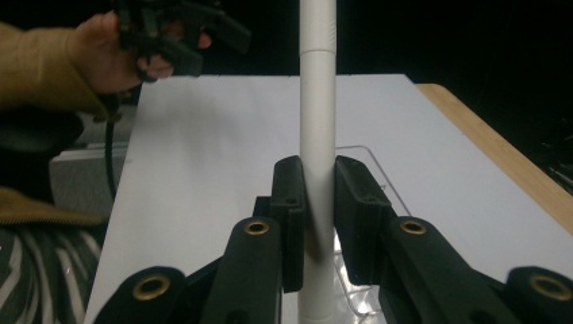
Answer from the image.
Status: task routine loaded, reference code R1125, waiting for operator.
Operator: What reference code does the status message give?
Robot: The reference code is R1125.
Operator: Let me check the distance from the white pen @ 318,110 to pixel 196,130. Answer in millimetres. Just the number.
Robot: 339
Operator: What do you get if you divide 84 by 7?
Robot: 84 divided by 7 is 12.
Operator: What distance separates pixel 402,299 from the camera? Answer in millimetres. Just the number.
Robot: 63
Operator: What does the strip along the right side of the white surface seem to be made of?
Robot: Light-coloured wood
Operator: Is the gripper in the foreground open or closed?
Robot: Closed on an object
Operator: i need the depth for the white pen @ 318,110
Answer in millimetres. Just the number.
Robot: 99
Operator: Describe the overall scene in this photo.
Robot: A black two-jawed gripper is in the foreground with an upright white stick-shaped object between its jaws, above a white surface. At the upper left, a person in a tan sleeve is holding a black device. The background is dark, and a wood-coloured edge shows on the right.
